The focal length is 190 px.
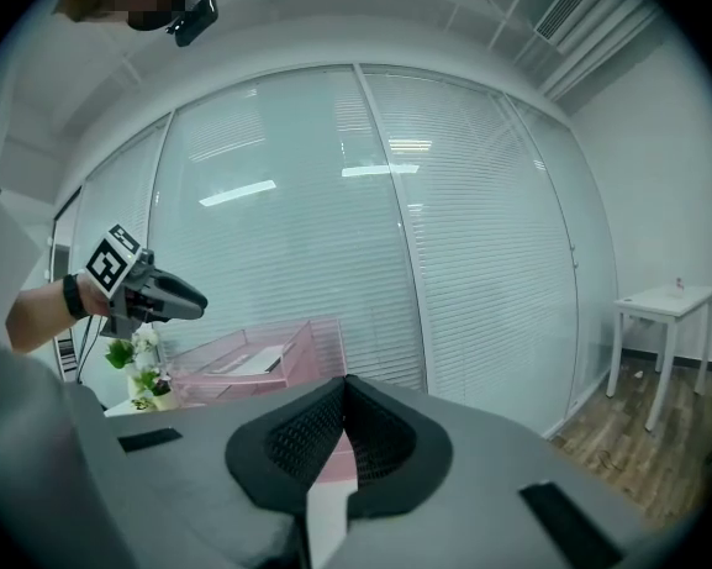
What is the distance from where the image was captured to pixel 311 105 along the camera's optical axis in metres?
0.632

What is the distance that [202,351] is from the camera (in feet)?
1.053

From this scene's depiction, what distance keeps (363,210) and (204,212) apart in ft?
2.043

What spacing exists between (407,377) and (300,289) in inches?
19.16

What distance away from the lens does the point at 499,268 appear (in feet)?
2.230

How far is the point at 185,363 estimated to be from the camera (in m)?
0.263

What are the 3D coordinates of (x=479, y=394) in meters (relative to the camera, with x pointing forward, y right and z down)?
(0.653, 0.526, 0.468)

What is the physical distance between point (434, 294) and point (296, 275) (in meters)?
0.485

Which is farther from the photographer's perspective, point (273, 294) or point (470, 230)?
point (470, 230)

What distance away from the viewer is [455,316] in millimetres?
649

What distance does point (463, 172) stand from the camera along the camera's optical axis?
0.687 meters

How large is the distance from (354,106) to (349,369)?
3.614ft

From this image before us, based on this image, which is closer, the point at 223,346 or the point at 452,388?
the point at 223,346

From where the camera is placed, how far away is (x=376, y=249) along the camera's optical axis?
628 mm

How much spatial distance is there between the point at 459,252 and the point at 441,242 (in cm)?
8.7

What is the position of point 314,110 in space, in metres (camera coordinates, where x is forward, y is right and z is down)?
(0.632, -0.180, -0.779)

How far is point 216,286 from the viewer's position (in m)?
0.569

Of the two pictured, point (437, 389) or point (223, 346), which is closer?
point (223, 346)

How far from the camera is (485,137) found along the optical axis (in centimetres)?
72.3

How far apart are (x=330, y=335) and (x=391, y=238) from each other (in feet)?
1.265

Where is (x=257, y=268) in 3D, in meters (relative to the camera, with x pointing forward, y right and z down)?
(0.586, -0.337, -0.054)
